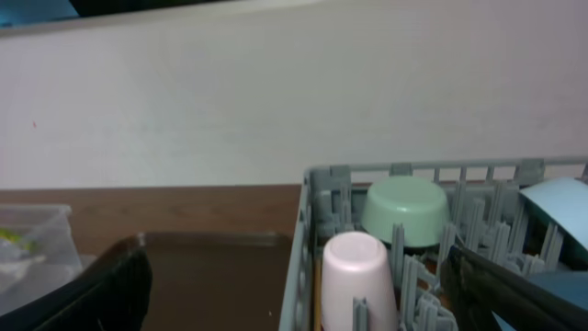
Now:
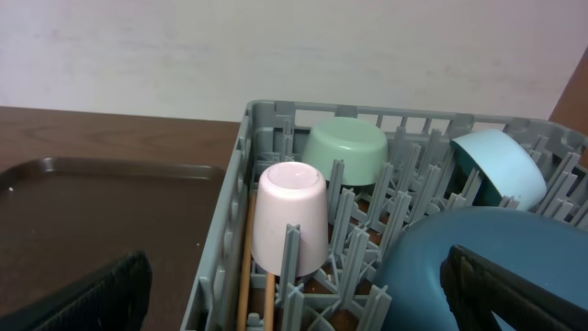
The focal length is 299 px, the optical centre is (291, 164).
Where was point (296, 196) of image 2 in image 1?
[359, 269]
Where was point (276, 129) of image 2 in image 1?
[333, 192]
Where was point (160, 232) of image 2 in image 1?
[235, 301]
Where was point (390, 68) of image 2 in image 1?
[441, 118]
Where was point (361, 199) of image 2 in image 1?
[427, 259]
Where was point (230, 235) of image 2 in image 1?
[300, 308]
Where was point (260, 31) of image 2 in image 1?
[310, 102]
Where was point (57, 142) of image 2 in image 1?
[146, 217]
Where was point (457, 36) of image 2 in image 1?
[508, 79]
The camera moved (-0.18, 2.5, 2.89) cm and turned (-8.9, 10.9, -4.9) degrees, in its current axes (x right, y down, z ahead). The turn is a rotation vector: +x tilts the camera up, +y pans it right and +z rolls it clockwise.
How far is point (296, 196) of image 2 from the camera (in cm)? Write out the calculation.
In image 1: (359, 269)
Lens distortion: small
Without the rotation = (359, 269) rotated by (8.9, -10.9, 4.9) degrees = (293, 220)
Disparity in y = 220 - 196 = 24 px
Pixels from centre = 220 - 164 = 56 px
Depth = (focal length * move down - pixels from centre * move ahead) / disparity = (299 * 2.5 - 56 * 2.89) / 24 = (747.5 - 161.84) / 24 = 585.66 / 24 = 24.4 cm
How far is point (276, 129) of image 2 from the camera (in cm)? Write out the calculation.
In image 1: (333, 192)
Lens distortion: small
Without the rotation = (333, 192) rotated by (8.9, -10.9, 4.9) degrees = (275, 146)
Disparity in y = 146 - 129 = 17 px
Pixels from centre = 146 - 164 = -18 px
Depth = (focal length * move down - pixels from centre * move ahead) / disparity = (299 * 2.5 - (-18) * 2.89) / 17 = (747.5 - (-52.02)) / 17 = 799.52 / 17 = 47.0 cm
